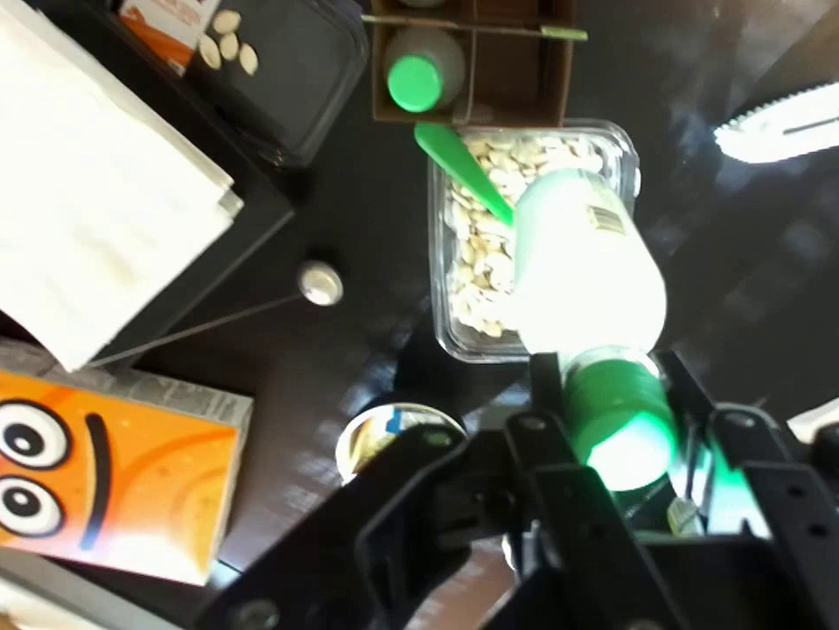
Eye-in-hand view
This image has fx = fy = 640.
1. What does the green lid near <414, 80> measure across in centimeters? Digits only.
2.7
